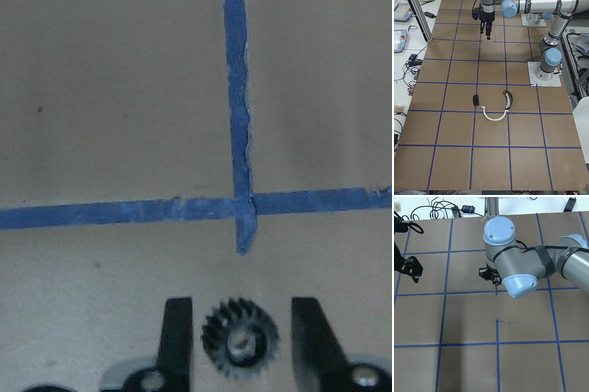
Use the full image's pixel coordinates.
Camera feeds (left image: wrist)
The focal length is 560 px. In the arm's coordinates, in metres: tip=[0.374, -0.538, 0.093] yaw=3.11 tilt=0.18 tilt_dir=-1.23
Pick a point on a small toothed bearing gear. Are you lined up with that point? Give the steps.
Small toothed bearing gear: at (241, 337)
Where the gripper would land: (241, 332)
Gap right in the image ≈ 0.000 m
Gap up in the image ≈ 0.000 m
Image right, in the arm's axes = (cos(yaw), sin(yaw)) = (cos(3.11), sin(3.11)) = (-1.000, 0.032)
Image up, in the arm's axes = (-sin(yaw), cos(yaw)) = (-0.032, -1.000)
Move = gap right · image right + gap up · image up = 0.000 · (-1.000, 0.032) + 0.000 · (-0.032, -1.000) = (0.000, 0.000) m
Goal = tip + move = (0.374, -0.538) + (0.000, 0.000) = (0.374, -0.538) m
Length of the move = √(0.000² + 0.000²) = 0.000 m
Lined up (within 0.02 m)? 0.000 < 0.02, so yes
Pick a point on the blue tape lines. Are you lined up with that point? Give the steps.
Blue tape lines: at (229, 23)
Where the gripper would land: (241, 332)
Gap right in the image ≈ -0.003 m
Gap up in the image ≈ 0.113 m
Image right, in the arm's axes = (cos(yaw), sin(yaw)) = (cos(3.11), sin(3.11)) = (-1.000, 0.032)
Image up, in the arm's axes = (-sin(yaw), cos(yaw)) = (-0.032, -1.000)
Move = gap right · image right + gap up · image up = -0.003 · (-1.000, 0.032) + 0.113 · (-0.032, -1.000) = (-0.001, -0.113) m
Goal = tip + move = (0.374, -0.538) + (-0.001, -0.113) = (0.373, -0.651) m
Length of the move = √((-0.001)² + (-0.113)²) = 0.113 m
Lined up (within 0.02 m)? 0.113 ≥ 0.02, so no
